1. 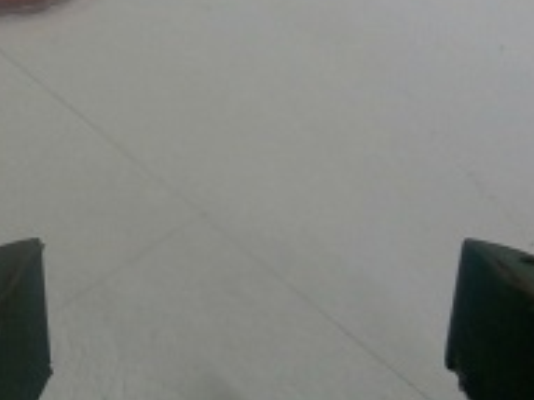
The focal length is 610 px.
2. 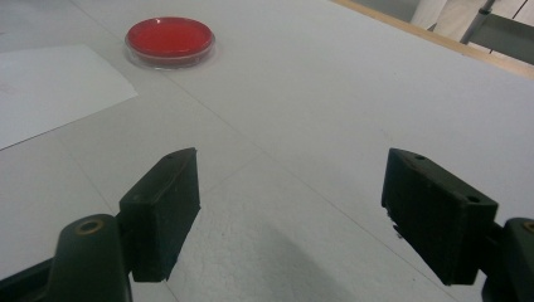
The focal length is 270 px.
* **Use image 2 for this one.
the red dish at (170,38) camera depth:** 25.0 centimeters
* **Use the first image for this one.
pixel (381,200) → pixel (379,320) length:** 4.7 centimeters
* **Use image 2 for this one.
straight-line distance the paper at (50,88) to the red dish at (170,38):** 10.4 centimeters
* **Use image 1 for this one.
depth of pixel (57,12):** 23.4 centimeters
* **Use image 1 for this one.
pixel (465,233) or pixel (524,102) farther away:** pixel (524,102)
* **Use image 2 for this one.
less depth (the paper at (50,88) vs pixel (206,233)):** pixel (206,233)
